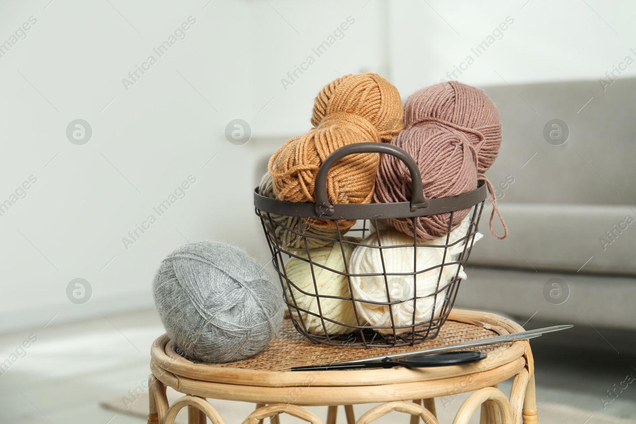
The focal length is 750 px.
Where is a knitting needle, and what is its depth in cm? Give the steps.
Location: (460, 344)
Endpoints: (294, 367), (572, 325)
Size in pixels = √((572 − 294)² + (367 − 325)²) = 281 px
Real size ≈ 28.3 cm
Depth = focal length × real size / size in pixels = 750 × 28.3 / 281 = 75.5 cm
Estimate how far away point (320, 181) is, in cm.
72.2
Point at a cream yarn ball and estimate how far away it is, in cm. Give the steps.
Location: (404, 281)
Endpoints: (355, 306), (480, 235)
Size in pixels = √((480 − 355)² + (306 − 235)²) = 144 px
Real size ≈ 15.0 cm
Depth = focal length × real size / size in pixels = 750 × 15.0 / 144 = 78.1 cm
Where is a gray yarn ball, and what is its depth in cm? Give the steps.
Location: (218, 301)
Endpoints: (160, 264), (272, 338)
Size in pixels = √((272 − 160)² + (338 − 264)²) = 134 px
Real size ≈ 13.8 cm
Depth = focal length × real size / size in pixels = 750 × 13.8 / 134 = 77.2 cm
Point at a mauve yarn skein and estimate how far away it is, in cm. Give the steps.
Location: (442, 153)
Endpoints: (410, 235), (469, 86)
Size in pixels = √((469 − 410)² + (235 − 86)²) = 160 px
Real size ≈ 16.8 cm
Depth = focal length × real size / size in pixels = 750 × 16.8 / 160 = 78.8 cm
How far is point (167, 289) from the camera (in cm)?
78.3
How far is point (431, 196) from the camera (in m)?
0.754
